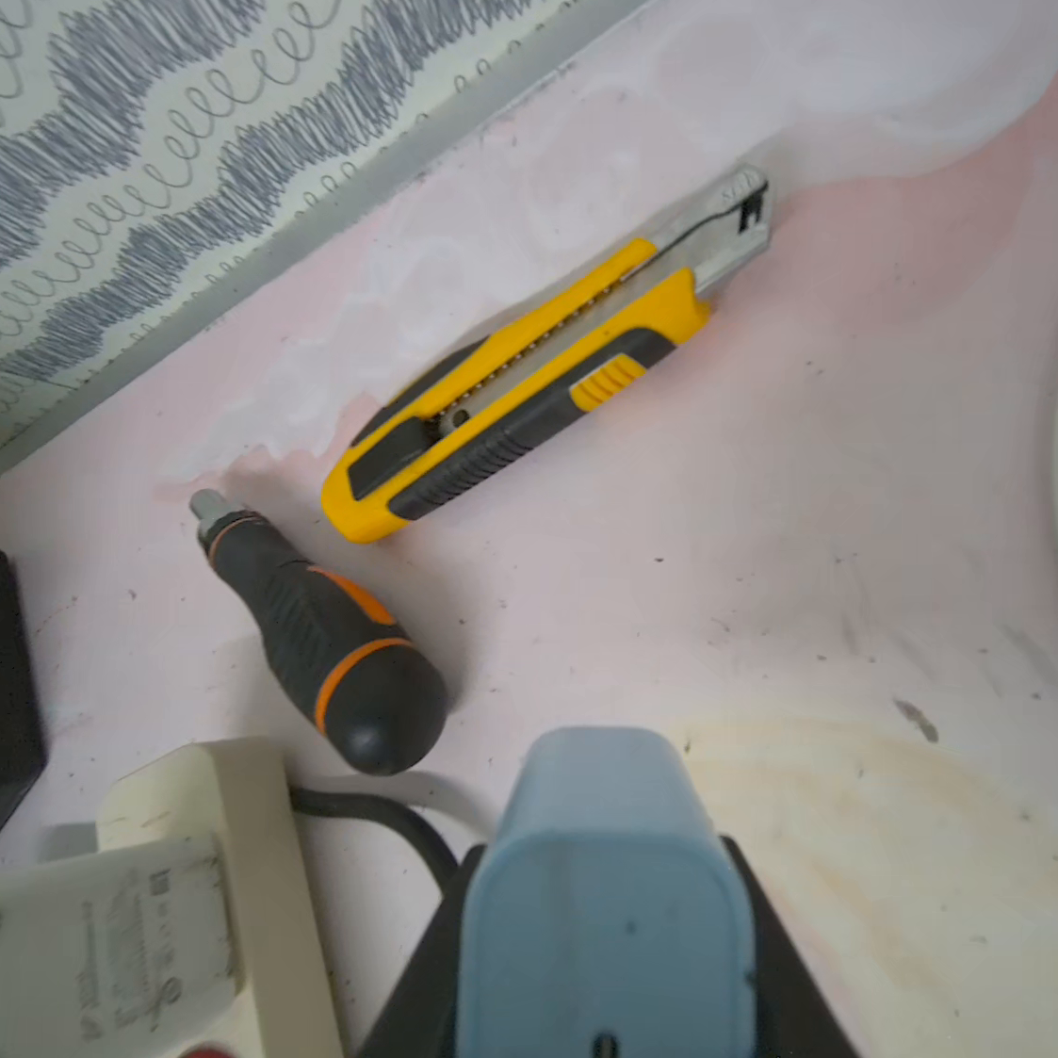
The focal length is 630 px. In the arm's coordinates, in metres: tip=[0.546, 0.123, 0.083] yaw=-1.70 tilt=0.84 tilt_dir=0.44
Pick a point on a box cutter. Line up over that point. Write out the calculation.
Box cutter: at (546, 367)
Spot straight below the gripper: (728, 805)
Error right in the picture ≈ -0.037 m
Error up in the picture ≈ 0.099 m
Picture right, in the arm's axes = (cos(yaw), sin(yaw)) = (cos(-1.70), sin(-1.70)) = (-0.129, -0.992)
Picture up, in the arm's axes = (-sin(yaw), cos(yaw)) = (0.992, -0.129)
Move = error right × picture right + error up × picture up = -0.037 × (-0.129, -0.992) + 0.099 × (0.992, -0.129) = (0.103, 0.024) m
Target = tip + move = (0.546, 0.123) + (0.103, 0.024) = (0.649, 0.147) m
Distance to move = √(0.103² + 0.024²) = 0.106 m
Lined up to begin with (within 0.02 m)? 0.106 ≥ 0.02, so no
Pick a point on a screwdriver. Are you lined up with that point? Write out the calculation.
Screwdriver: at (351, 670)
Spot straight below the gripper: (728, 805)
Error right in the picture ≈ -0.091 m
Error up in the picture ≈ 0.027 m
Picture right, in the arm's axes = (cos(yaw), sin(yaw)) = (cos(-1.70), sin(-1.70)) = (-0.129, -0.992)
Picture up, in the arm's axes = (-sin(yaw), cos(yaw)) = (0.992, -0.129)
Move = error right × picture right + error up × picture up = -0.091 × (-0.129, -0.992) + 0.027 × (0.992, -0.129) = (0.039, 0.087) m
Target = tip + move = (0.546, 0.123) + (0.039, 0.087) = (0.585, 0.210) m
Distance to move = √(0.039² + 0.087²) = 0.095 m
Lined up (within 0.02 m)? 0.095 ≥ 0.02, so no
